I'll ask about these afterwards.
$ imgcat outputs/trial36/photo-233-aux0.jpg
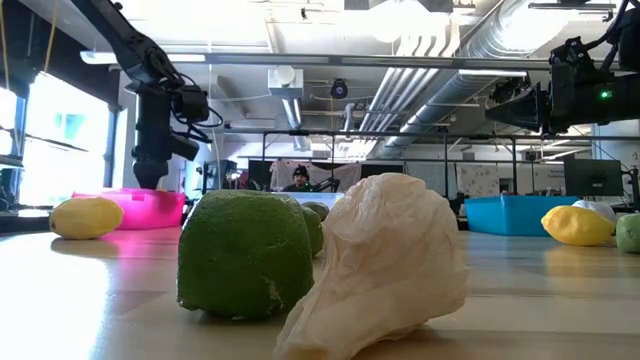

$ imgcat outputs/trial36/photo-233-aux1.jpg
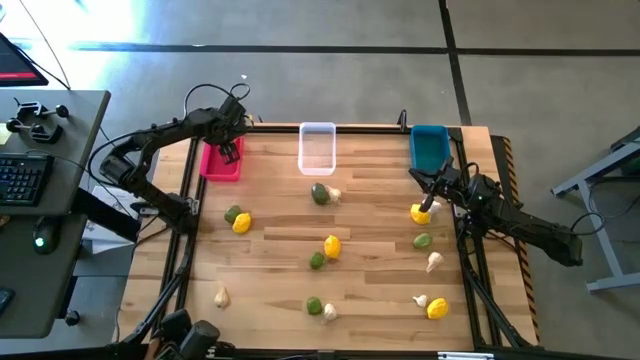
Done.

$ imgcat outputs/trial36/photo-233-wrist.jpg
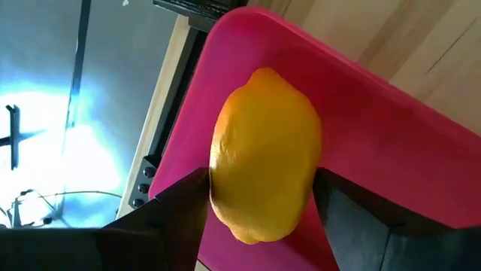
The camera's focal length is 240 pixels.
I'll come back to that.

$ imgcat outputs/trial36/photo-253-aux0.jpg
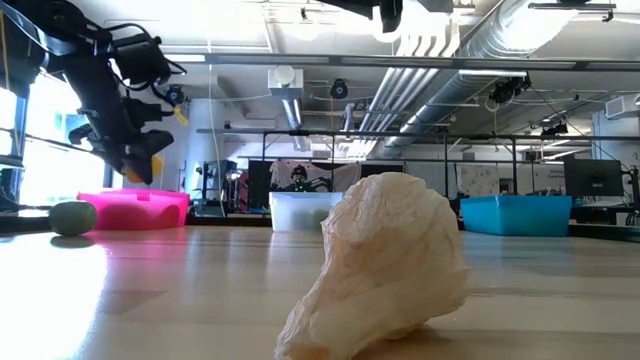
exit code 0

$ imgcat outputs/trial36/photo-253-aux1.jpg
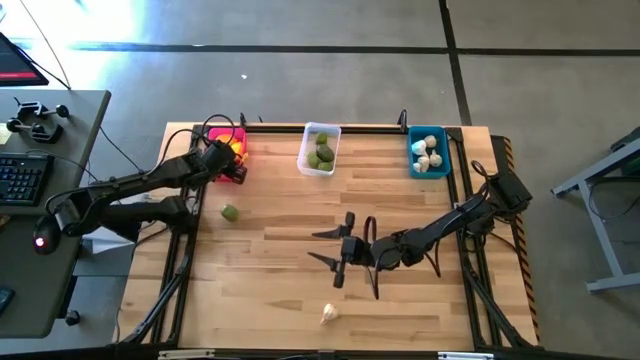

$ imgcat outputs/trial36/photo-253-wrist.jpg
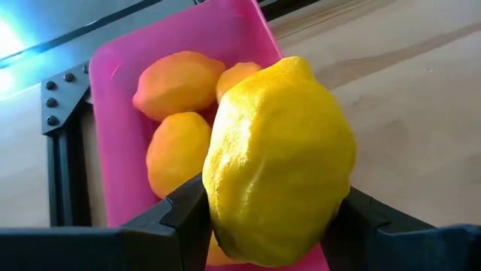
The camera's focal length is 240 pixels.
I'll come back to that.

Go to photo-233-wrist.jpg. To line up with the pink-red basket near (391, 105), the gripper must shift right.
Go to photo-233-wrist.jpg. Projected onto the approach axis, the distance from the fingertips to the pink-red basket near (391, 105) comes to 0.015 m.
